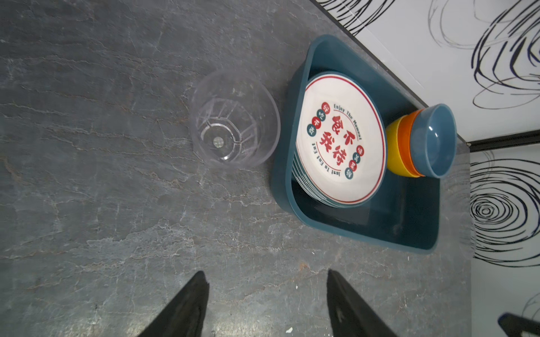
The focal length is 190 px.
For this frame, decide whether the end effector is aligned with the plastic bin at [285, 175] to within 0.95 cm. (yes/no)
No.

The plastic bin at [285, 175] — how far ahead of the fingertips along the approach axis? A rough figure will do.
12 cm.

